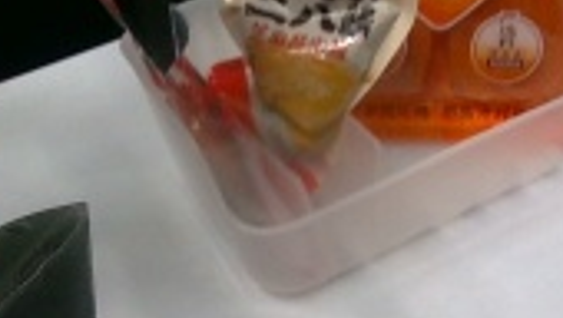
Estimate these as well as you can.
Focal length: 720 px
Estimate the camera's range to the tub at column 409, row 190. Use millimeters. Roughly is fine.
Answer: 314 millimetres
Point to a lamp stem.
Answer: not in the image
